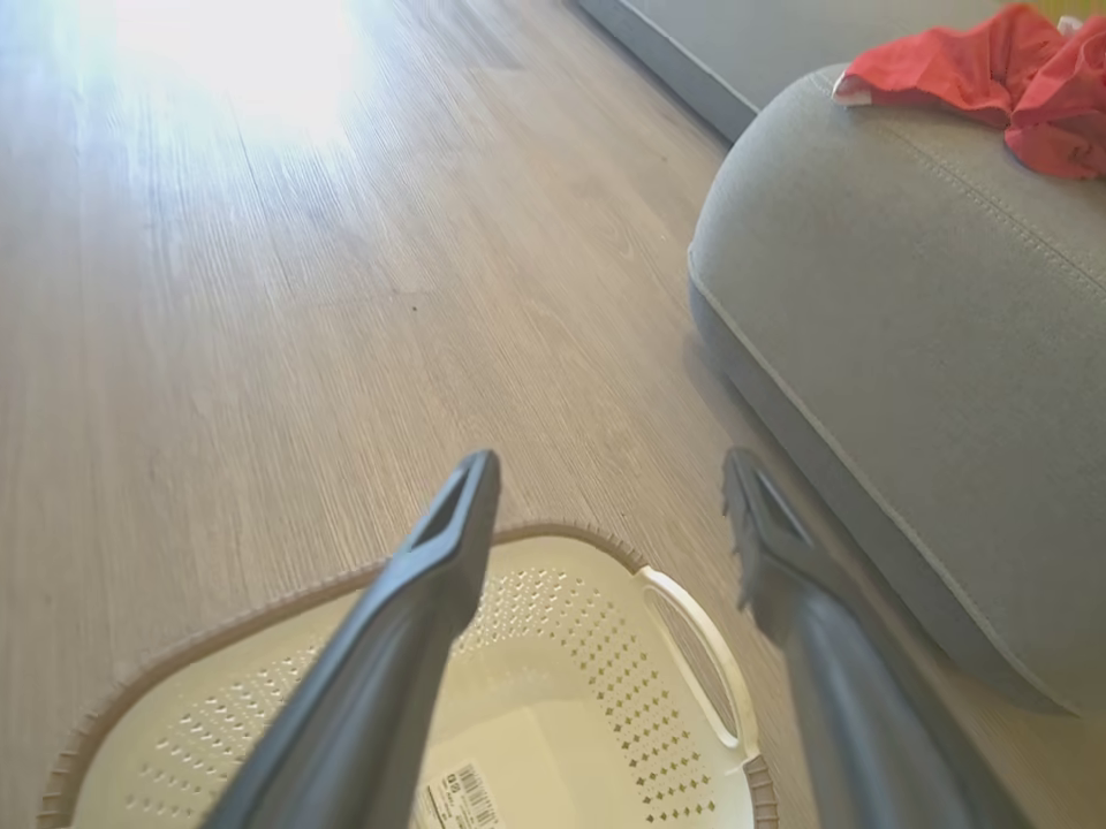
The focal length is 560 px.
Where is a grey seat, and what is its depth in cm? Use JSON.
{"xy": [1050, 372], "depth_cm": 35.7}
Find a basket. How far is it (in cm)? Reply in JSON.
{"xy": [578, 735], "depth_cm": 39.0}
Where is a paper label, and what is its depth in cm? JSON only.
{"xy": [455, 796], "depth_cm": 35.8}
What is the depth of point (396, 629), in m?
0.070
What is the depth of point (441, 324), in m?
0.633
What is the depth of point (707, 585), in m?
0.516
